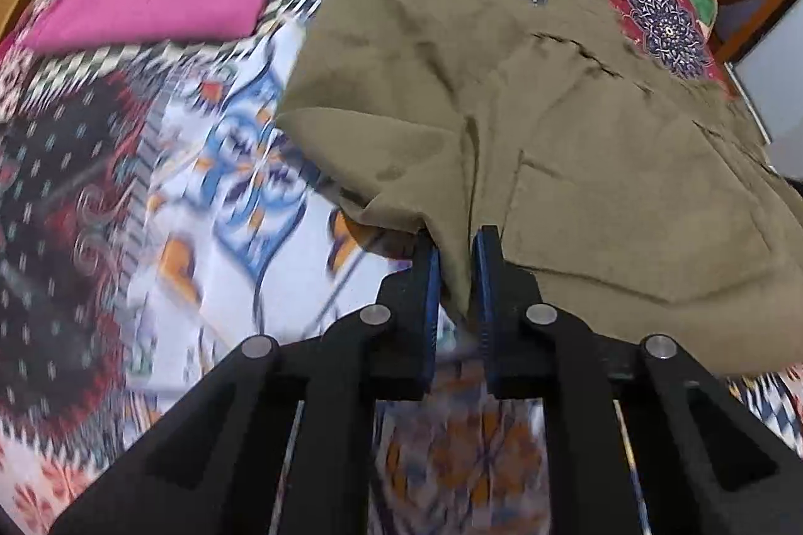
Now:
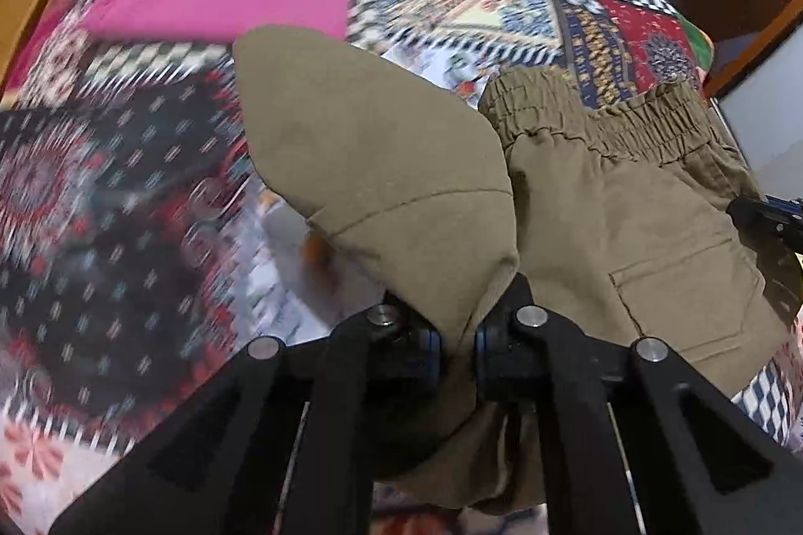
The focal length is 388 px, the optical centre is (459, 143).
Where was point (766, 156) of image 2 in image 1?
[790, 120]
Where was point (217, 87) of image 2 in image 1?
[120, 88]
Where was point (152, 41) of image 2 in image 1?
[80, 50]
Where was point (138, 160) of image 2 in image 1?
[37, 170]
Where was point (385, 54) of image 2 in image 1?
[283, 27]
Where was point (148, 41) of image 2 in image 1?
[77, 50]
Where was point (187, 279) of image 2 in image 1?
[81, 288]
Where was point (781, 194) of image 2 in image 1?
out of view
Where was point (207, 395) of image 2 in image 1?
on the gripper
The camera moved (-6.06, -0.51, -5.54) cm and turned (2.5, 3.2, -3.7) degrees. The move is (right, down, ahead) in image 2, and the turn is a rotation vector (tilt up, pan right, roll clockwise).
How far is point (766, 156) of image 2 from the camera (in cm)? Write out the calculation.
Match in image 1: (790, 120)
Lens distortion: too large to triangulate
Depth by eye: about 109.7 cm
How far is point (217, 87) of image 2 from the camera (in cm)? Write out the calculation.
Match in image 1: (120, 88)
Lens distortion: too large to triangulate
Depth by eye: about 21.4 cm
